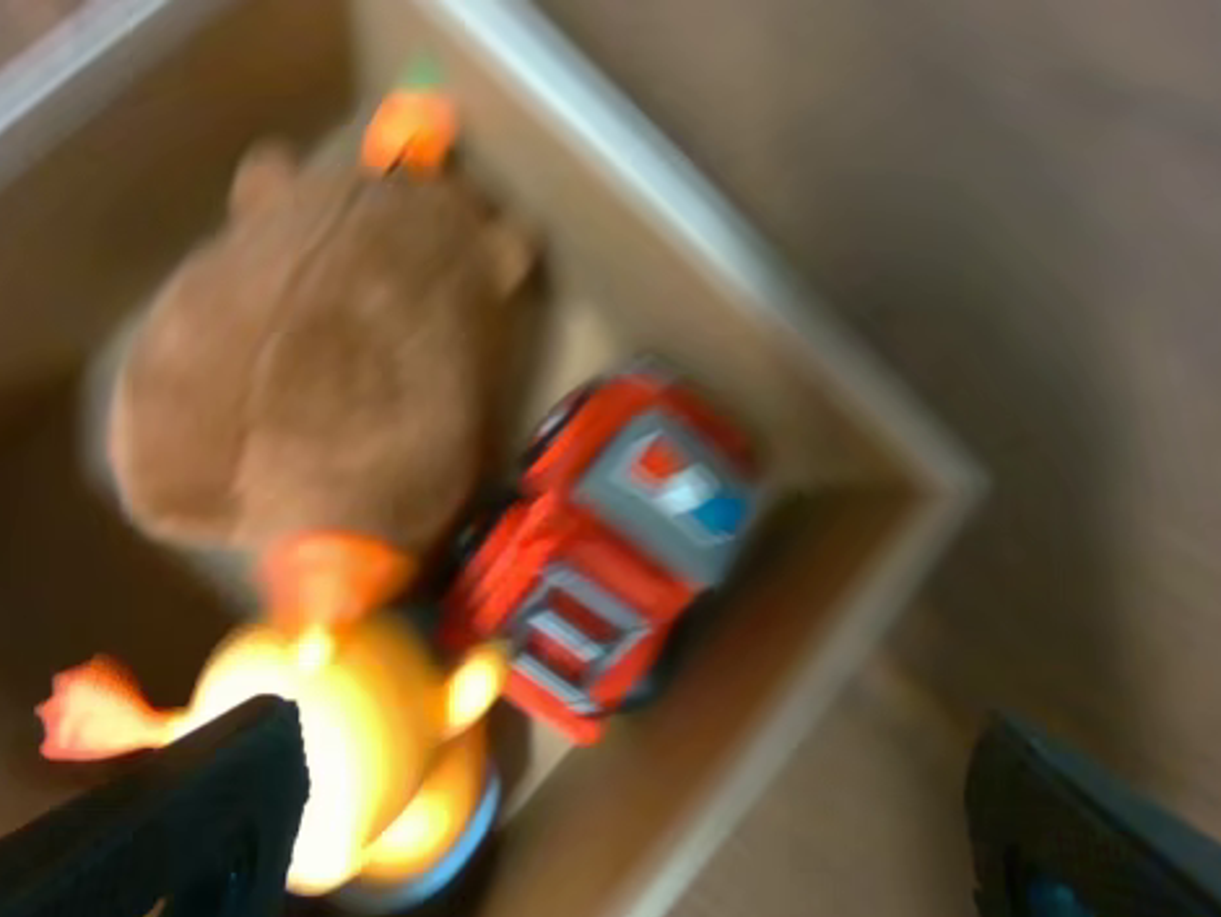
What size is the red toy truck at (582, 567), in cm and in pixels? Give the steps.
Real size ≈ 8.6 cm
Opposite edges: (511, 665), (704, 403)
Size in the image = √((704 - 511)² + (665 - 403)²) = 325 px
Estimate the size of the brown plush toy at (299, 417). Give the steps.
Real size ≈ 9.4 cm
Opposite edges: (245, 551), (399, 173)
Size in the image = √((399 - 245)² + (551 - 173)²) = 408 px
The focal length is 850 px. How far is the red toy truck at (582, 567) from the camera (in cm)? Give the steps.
Distance from the camera = focal length × real size / size in the image = 850 × 8.6 / 325 = 22.5 cm
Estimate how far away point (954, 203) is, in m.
0.323
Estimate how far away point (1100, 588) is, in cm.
32.2
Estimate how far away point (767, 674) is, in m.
0.189
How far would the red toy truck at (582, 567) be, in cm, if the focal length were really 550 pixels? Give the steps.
Distance from the camera = focal length × real size / size in the image = 550 × 8.6 / 325 = 14.6 cm
